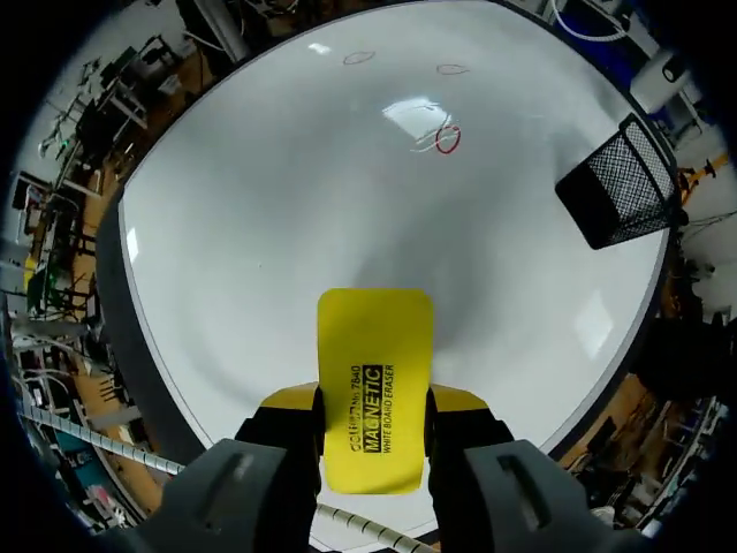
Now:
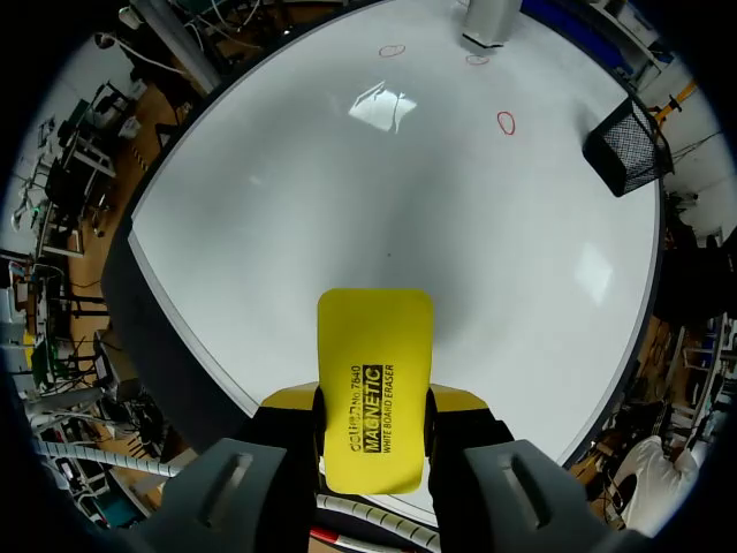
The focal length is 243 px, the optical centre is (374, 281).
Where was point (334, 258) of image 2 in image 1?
[224, 260]
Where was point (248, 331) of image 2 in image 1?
[166, 303]
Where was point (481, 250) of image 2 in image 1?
[348, 281]
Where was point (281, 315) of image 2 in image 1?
[186, 297]
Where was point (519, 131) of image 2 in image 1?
[461, 150]
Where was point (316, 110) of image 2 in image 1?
[259, 119]
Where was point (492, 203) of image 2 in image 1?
[380, 230]
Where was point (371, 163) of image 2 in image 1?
[276, 176]
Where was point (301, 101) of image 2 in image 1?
[253, 109]
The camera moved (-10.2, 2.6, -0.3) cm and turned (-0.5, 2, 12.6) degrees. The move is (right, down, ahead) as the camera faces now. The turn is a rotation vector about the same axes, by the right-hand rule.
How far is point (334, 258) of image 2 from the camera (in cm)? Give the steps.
In image 1: (224, 260)
Lens distortion: too large to triangulate
Depth by eye: about 17.2 cm
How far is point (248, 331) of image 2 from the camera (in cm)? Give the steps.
In image 1: (166, 303)
Lens distortion: too large to triangulate
Depth by eye: about 17.2 cm
